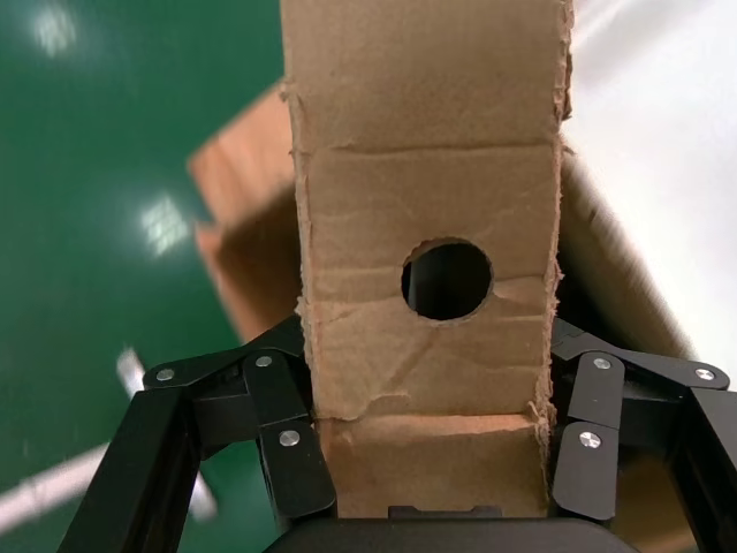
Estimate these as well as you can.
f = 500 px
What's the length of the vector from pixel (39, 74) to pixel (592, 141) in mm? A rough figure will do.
765 millimeters
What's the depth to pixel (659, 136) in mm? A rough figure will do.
463 millimeters
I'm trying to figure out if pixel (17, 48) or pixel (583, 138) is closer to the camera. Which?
pixel (583, 138)
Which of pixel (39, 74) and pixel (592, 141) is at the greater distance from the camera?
pixel (39, 74)
